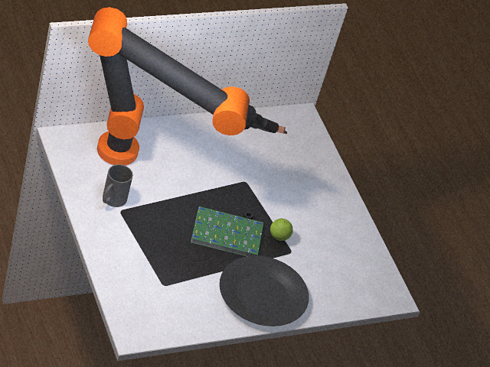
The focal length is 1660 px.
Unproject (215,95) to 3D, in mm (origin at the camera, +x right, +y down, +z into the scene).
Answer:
(-85, -254, 4816)

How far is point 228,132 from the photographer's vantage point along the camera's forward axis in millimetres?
4844

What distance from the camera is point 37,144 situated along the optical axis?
5.215m

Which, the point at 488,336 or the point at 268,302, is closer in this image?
the point at 268,302

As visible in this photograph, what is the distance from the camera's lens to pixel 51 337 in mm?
5700

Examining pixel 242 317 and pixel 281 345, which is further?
pixel 281 345

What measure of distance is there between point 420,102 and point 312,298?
224.5 cm

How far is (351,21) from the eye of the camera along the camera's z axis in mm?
7255

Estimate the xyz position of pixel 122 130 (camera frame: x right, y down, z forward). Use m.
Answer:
(-0.371, -0.161, 5.022)

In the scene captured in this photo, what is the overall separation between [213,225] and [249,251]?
0.139m

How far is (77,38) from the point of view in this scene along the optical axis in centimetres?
493.4

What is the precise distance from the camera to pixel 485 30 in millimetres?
7418

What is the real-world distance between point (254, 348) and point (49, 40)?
151.4 cm

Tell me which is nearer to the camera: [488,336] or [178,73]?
[178,73]

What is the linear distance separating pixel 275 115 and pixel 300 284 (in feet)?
2.426

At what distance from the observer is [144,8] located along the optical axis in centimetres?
701.7

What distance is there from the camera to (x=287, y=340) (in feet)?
19.409
